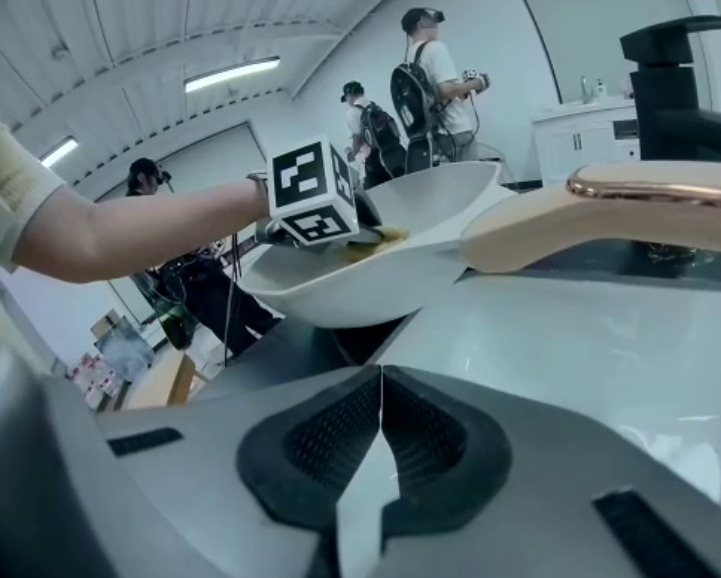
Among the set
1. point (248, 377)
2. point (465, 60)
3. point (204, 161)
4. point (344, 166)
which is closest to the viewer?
point (344, 166)

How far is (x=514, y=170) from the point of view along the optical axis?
6.234 ft

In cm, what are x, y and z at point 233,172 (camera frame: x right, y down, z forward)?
(-239.9, -206.7, 354.9)

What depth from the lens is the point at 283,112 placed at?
357.3 centimetres

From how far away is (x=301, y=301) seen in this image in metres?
0.152

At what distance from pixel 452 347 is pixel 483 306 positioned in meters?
0.053

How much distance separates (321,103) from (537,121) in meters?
3.544

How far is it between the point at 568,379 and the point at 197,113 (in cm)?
489.5

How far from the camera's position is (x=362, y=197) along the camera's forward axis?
304 mm

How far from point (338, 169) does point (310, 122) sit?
477.3cm

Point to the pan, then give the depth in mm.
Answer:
(355, 277), 135 mm

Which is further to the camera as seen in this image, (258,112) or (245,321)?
(258,112)

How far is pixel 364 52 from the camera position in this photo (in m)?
2.084

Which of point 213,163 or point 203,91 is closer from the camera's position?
point 203,91

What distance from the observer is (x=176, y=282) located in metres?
1.178

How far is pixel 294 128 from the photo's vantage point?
12.424 feet

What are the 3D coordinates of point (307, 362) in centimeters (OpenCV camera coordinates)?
(-5.6, 7.8, 23.6)

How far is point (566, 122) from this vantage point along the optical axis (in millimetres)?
1009
